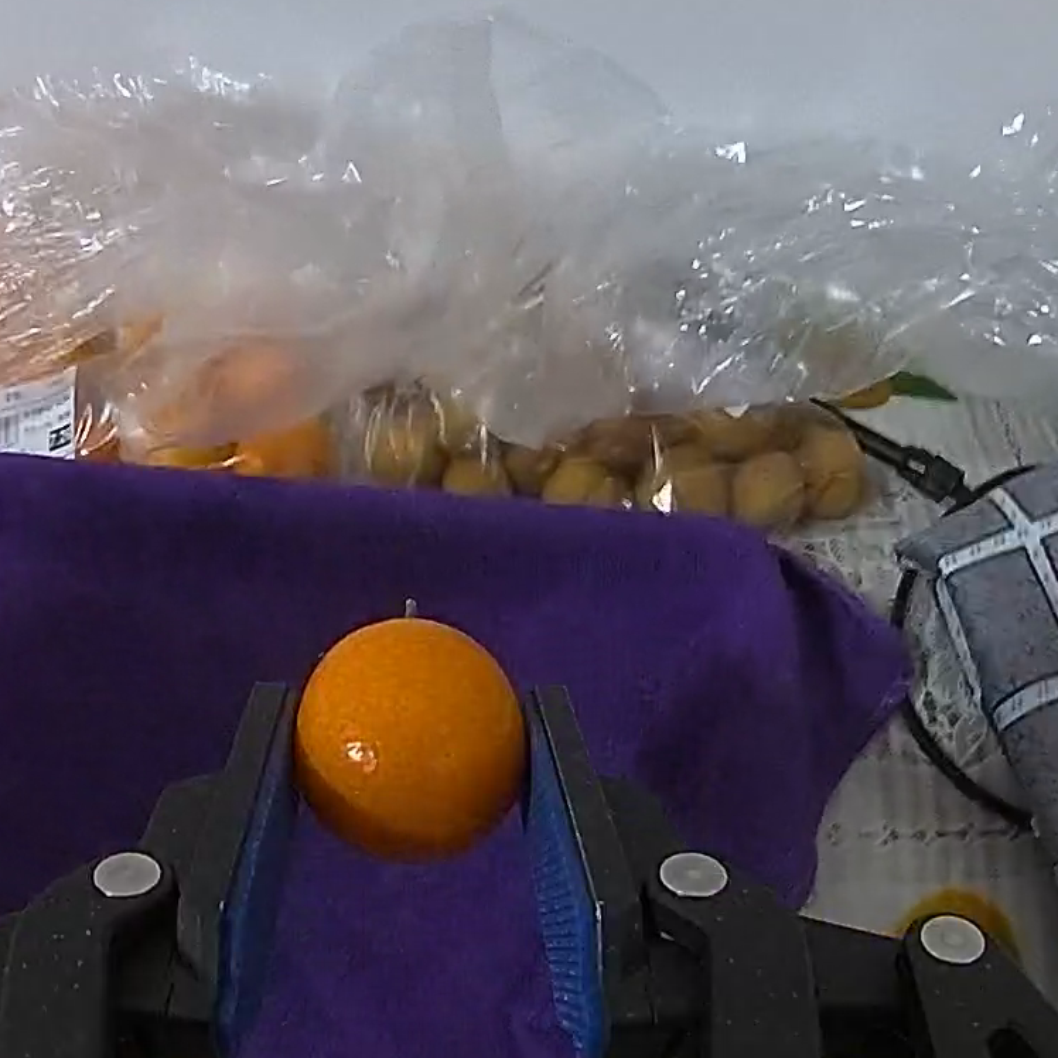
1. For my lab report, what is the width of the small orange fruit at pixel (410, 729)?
0.028 m
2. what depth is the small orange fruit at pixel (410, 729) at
0.101 m
